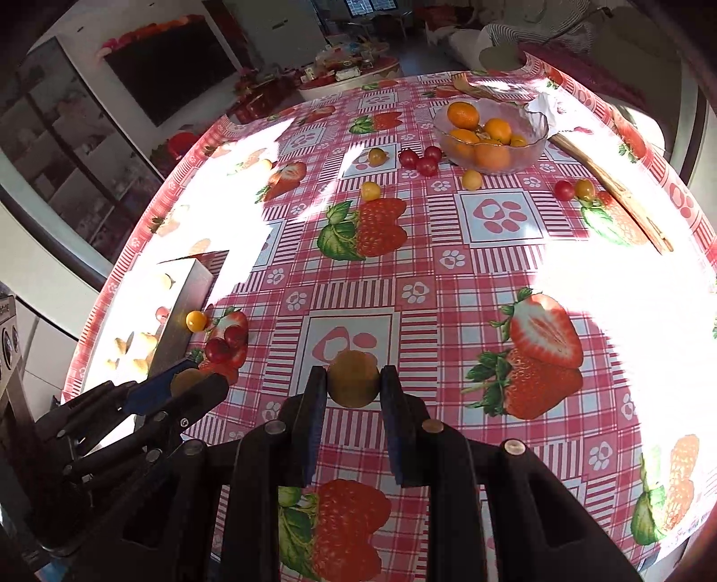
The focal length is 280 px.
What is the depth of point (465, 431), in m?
0.137
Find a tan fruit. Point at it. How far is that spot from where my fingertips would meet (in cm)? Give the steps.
Where the fingertips would meet: at (353, 381), depth ≈ 12.9 cm
Tan fruit: at (352, 370), depth ≈ 11.5 cm
Forward = object depth − fingertip depth = 11.5 − 12.9 = -1.4 cm
Right of the fingertips ≈ -0.1 cm
Down from the fingertips ≈ -0.9 cm
Total distance = √(forward² + right² + down²) = √((-1.4)² + (-0.1)² + (-0.9)²) = 1.7 cm
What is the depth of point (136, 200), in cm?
144.0
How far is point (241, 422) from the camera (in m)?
0.184
